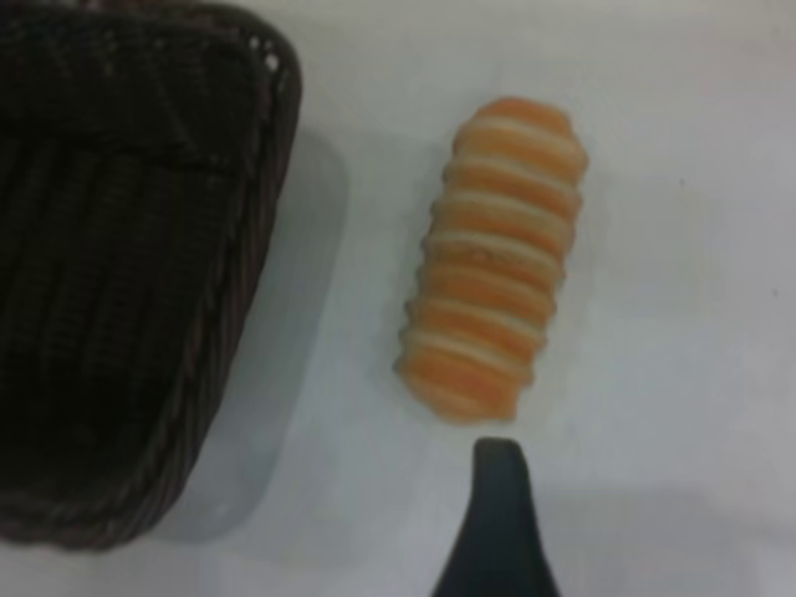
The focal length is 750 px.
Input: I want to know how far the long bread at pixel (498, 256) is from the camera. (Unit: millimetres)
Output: 316 mm
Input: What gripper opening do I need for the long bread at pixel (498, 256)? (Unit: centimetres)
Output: 6.1 cm
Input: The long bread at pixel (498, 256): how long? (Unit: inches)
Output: 5.9 in
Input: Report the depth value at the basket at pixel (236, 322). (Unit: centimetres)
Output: 26.9 cm
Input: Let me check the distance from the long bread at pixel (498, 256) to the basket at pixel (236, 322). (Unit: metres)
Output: 0.113 m
